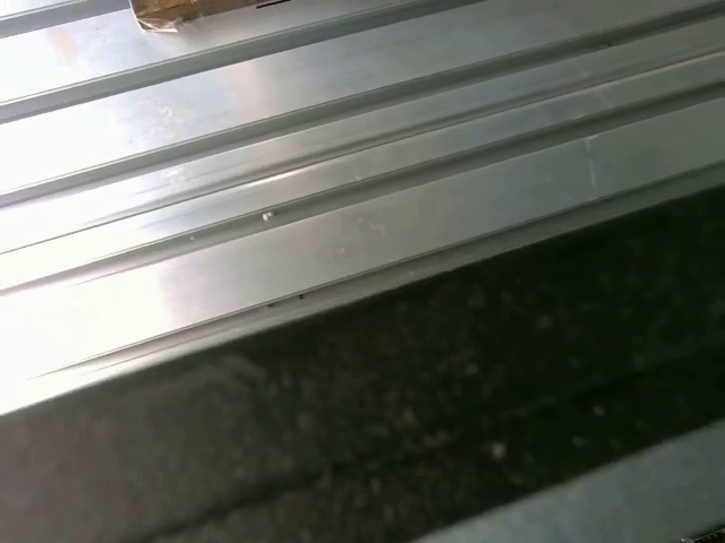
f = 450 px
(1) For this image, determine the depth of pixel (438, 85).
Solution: Pixel (438, 85) sits about 21.2 cm away.
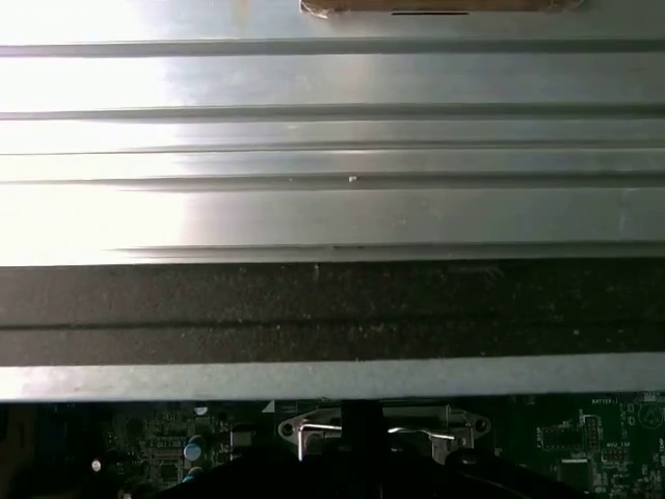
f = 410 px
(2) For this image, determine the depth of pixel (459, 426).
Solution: Pixel (459, 426) sits about 19.7 cm away.
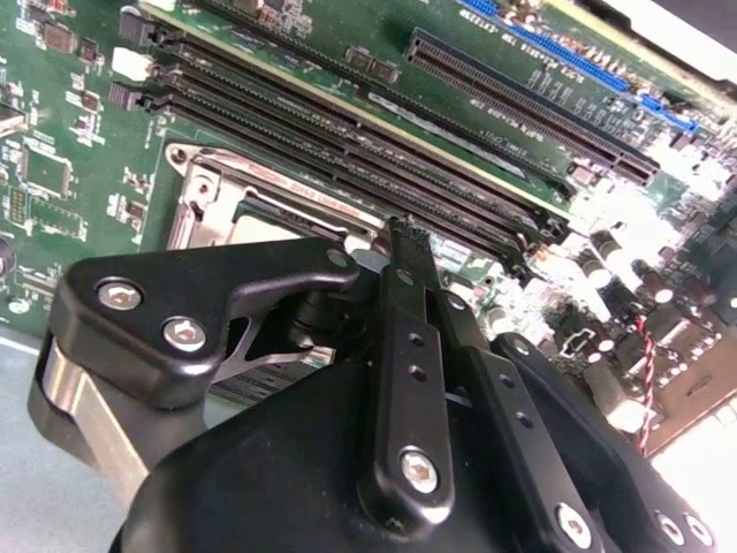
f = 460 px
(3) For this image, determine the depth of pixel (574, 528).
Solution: Pixel (574, 528) sits about 6.4 cm away.
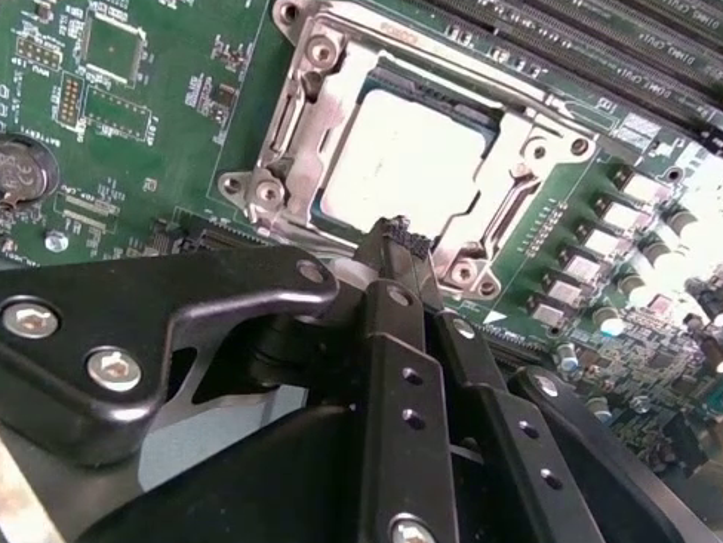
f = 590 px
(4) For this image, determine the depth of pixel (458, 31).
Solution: Pixel (458, 31) sits about 16.5 cm away.
